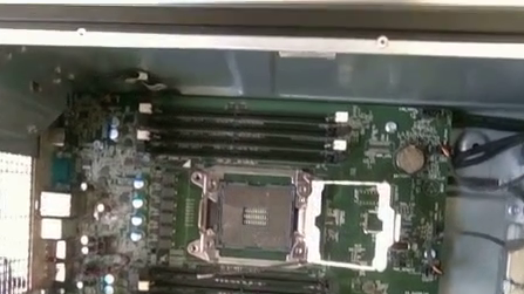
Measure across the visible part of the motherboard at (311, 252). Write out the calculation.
Real span ~ 28.8 cm
Edge pixels: (73, 239), (441, 260)
Span in pixels = sqrt((441 - 73)**2 + (260 - 239)**2) = 369 px
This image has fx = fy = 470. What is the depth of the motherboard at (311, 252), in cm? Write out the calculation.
Distance from the camera = focal length * real span / span in pixels = 470 * 28.8 / 369 = 36.7 cm
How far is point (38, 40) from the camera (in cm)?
21.9
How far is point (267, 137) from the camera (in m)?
0.359
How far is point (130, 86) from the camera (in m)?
0.348
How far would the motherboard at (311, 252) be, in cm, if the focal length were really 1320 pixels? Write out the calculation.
Distance from the camera = focal length * real span / span in pixels = 1320 * 28.8 / 369 = 103.0 cm
